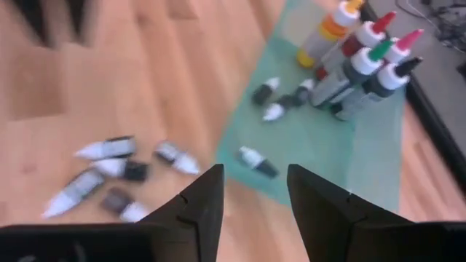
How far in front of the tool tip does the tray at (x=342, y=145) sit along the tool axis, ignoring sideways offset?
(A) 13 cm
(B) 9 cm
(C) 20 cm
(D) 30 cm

C

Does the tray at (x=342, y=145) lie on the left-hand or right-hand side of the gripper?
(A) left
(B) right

B

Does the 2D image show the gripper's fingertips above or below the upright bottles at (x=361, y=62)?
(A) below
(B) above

A

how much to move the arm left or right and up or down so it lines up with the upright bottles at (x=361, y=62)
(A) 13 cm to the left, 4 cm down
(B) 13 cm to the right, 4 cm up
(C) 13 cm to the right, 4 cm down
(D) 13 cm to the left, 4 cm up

B

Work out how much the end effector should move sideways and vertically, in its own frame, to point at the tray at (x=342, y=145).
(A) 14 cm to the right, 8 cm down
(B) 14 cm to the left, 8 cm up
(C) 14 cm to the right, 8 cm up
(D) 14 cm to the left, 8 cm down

A

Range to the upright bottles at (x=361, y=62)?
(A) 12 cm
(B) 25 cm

B

